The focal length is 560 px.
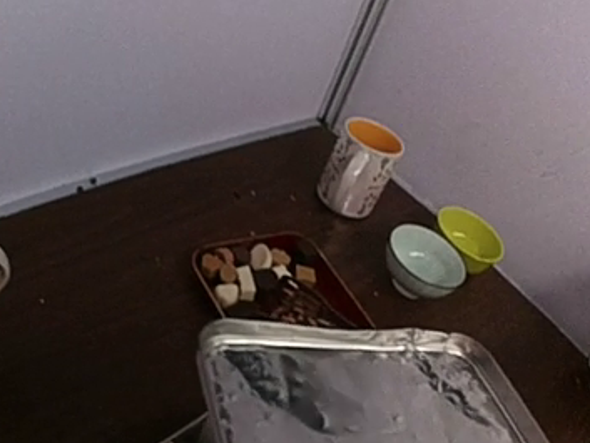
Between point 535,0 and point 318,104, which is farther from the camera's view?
point 318,104

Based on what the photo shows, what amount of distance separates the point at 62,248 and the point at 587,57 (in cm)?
74.4

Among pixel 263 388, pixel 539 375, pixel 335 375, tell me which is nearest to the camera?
pixel 263 388

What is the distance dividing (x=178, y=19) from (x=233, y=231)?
0.909ft

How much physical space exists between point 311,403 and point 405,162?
798 millimetres

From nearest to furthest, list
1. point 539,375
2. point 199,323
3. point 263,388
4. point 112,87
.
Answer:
point 263,388, point 199,323, point 112,87, point 539,375

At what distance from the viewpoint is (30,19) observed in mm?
507

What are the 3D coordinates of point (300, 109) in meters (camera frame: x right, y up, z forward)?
(0.011, 0.198, 0.987)

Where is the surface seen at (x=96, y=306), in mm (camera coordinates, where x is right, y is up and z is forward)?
(-204, -85, 546)

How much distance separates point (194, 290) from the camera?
1.998 feet

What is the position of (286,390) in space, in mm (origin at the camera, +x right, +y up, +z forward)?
(-3, -73, 238)

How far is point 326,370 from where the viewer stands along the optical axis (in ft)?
0.849

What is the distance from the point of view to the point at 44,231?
0.598 metres

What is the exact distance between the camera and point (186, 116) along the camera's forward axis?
78.8cm

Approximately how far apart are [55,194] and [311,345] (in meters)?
0.501

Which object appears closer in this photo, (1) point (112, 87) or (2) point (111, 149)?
(1) point (112, 87)

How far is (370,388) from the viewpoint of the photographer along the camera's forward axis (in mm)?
260

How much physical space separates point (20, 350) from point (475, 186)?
72.7 cm

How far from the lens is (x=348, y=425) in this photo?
0.774ft

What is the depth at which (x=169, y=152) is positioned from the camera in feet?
2.634

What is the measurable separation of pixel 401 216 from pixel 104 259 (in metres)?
0.466

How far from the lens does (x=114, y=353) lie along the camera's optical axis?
1.676ft

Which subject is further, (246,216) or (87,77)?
(246,216)
